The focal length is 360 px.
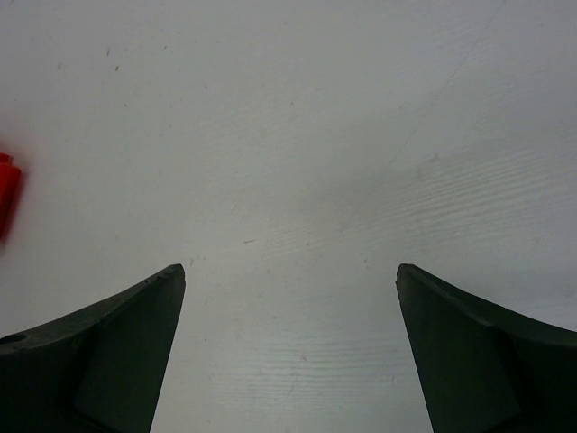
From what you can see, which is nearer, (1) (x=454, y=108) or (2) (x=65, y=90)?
(1) (x=454, y=108)

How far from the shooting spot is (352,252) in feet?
0.784

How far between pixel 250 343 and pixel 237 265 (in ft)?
0.198

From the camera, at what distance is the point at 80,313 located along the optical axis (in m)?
0.090

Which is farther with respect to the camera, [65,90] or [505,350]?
[65,90]

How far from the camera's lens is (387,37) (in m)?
0.237

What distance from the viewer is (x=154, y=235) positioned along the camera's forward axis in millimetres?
325

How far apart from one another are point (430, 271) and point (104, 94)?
1.190 feet

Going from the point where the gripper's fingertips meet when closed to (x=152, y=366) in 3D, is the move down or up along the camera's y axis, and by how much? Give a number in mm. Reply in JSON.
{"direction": "down", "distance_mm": 30}

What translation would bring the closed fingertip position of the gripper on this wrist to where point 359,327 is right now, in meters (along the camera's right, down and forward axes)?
(0.043, 0.052, 0.084)

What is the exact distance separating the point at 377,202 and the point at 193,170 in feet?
0.538

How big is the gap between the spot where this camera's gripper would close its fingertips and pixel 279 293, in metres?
0.119

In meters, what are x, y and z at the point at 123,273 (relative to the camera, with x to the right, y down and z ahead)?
(-0.166, 0.050, 0.341)

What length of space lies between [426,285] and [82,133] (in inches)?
15.86

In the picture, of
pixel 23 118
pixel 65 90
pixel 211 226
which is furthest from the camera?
pixel 23 118

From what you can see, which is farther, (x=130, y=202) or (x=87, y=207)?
(x=87, y=207)

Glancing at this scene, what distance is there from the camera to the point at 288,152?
26.6cm

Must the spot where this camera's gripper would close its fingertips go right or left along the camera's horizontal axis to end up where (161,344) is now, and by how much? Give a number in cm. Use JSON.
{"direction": "left", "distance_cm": 4.5}

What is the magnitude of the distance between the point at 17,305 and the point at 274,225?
368 mm

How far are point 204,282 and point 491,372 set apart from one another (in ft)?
0.814

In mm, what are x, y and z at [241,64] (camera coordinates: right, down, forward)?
(-45, -130, 291)

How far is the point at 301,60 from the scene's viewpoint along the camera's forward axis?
26.6cm

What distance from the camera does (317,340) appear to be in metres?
0.247

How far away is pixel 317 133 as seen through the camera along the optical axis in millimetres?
256

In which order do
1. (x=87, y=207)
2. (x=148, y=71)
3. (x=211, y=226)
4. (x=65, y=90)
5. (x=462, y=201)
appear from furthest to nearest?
(x=65, y=90) > (x=87, y=207) > (x=148, y=71) > (x=211, y=226) > (x=462, y=201)

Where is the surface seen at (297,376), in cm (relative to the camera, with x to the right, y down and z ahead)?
(0.2, 11.0, 25.1)

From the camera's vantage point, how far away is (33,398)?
63 mm
